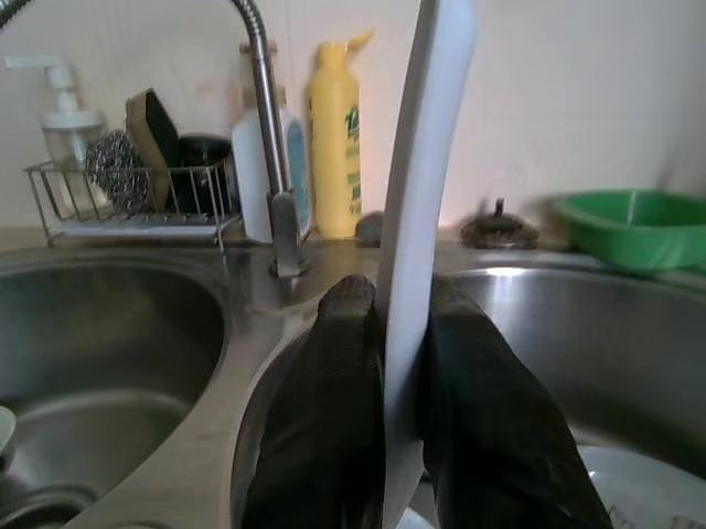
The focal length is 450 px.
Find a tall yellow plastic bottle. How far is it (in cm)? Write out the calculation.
Location: (334, 139)
Endpoints: (328, 238), (341, 40)
Size in the image = √((341 - 328)² + (238 - 40)²) = 198 px
Real size ≈ 18.9 cm
Depth = focal length × real size / size in the image = 450 × 18.9 / 198 = 43.0 cm
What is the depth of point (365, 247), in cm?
45.5
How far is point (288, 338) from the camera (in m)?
0.311
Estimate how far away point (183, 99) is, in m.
0.467
